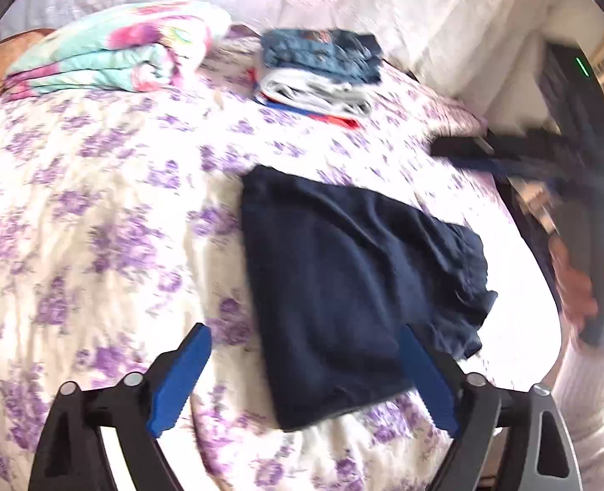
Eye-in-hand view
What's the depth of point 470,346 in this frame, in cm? About 22.1cm.
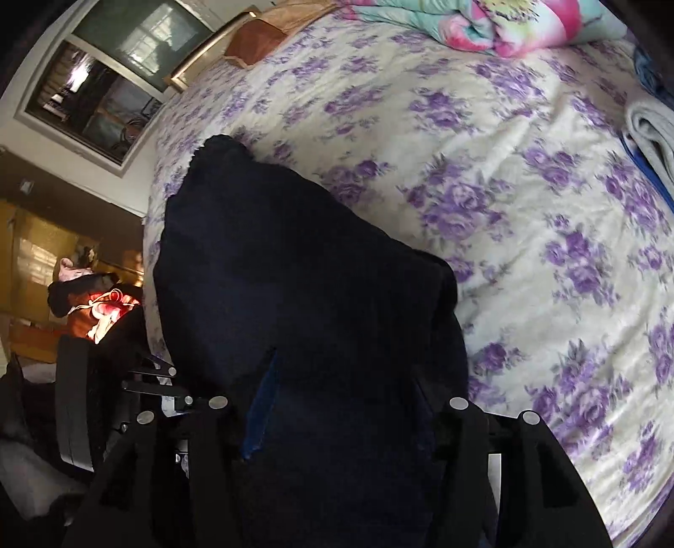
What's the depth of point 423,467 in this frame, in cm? About 11.4cm.
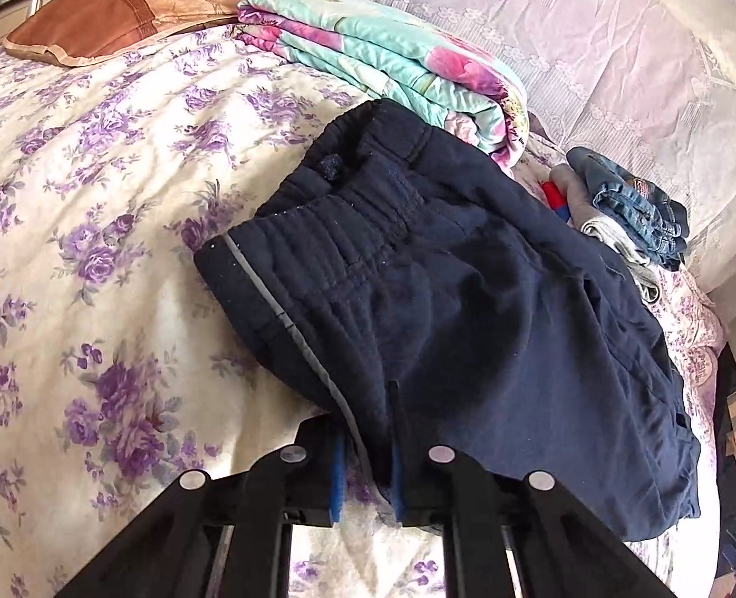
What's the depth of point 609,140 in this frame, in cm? About 54.7cm.
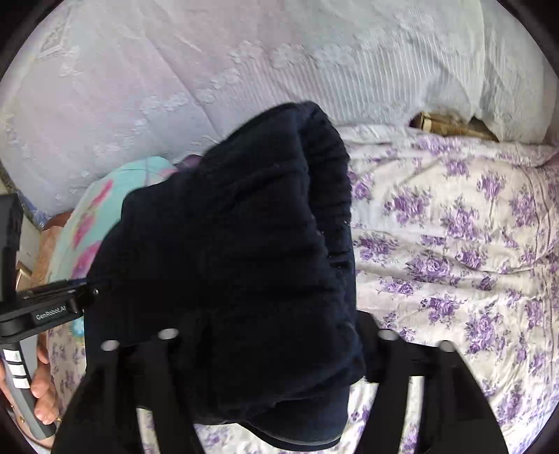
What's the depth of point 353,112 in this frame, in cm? About 24.9cm.
